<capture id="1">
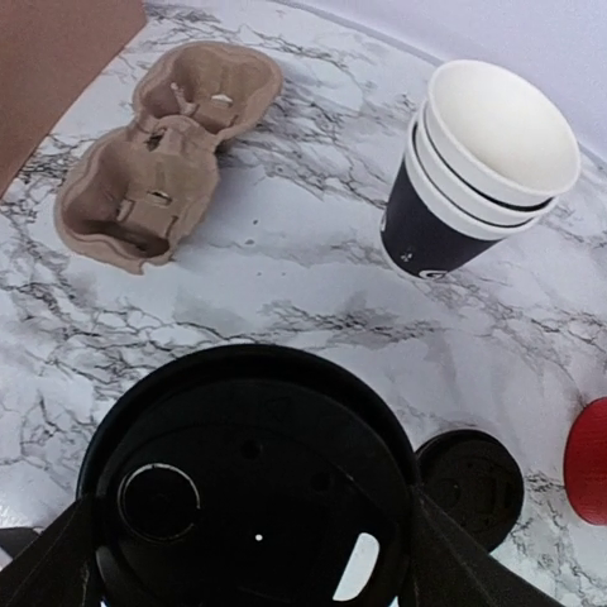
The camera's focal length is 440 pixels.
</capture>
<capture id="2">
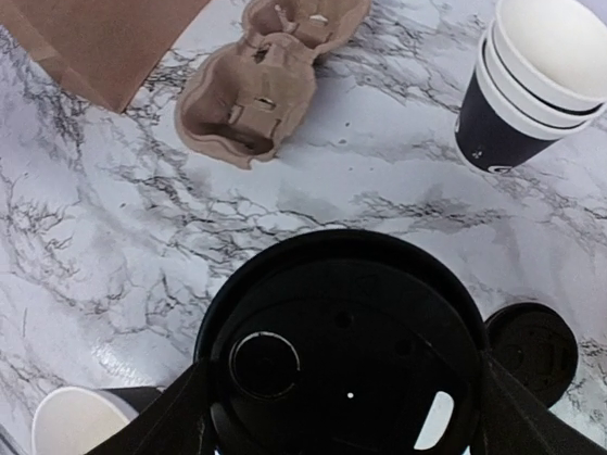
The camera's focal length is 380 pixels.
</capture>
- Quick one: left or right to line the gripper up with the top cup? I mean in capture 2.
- right
